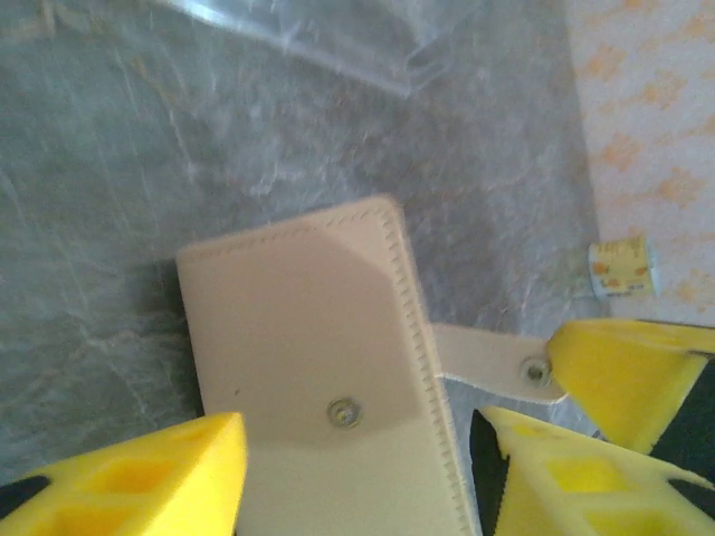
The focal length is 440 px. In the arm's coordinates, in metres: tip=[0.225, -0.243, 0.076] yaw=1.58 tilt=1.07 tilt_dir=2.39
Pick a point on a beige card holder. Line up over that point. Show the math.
Beige card holder: pixel (314, 343)
Going straight down, the gripper lands at: (257, 421)
Offset right in the picture ~ 0.007 m
Offset up in the picture ~ 0.020 m
Picture right, in the arm's axes = (cos(yaw), sin(yaw)) = (cos(1.58), sin(1.58)) = (-0.009, 1.000)
Picture up, in the arm's axes = (-sin(yaw), cos(yaw)) = (-1.000, -0.009)
Move = offset right * picture right + offset up * picture up = 0.007 * (-0.009, 1.000) + 0.020 * (-1.000, -0.009) = (-0.020, 0.007) m
New position = tip + move = (0.225, -0.243) + (-0.020, 0.007) = (0.205, -0.236) m
Length of the move = sqrt((-0.020)**2 + 0.007**2) = 0.021 m
Already lined up (within 0.02 m)? 0.021 >= 0.02, so no
